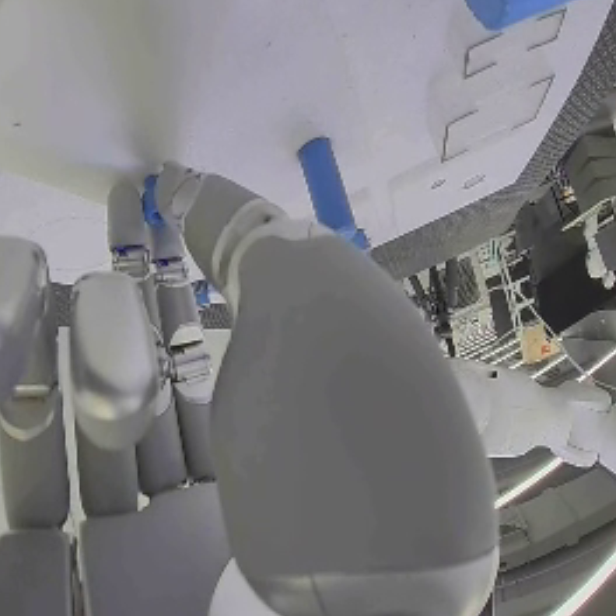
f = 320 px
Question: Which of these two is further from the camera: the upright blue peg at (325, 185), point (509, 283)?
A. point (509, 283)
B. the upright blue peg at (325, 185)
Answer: A. point (509, 283)

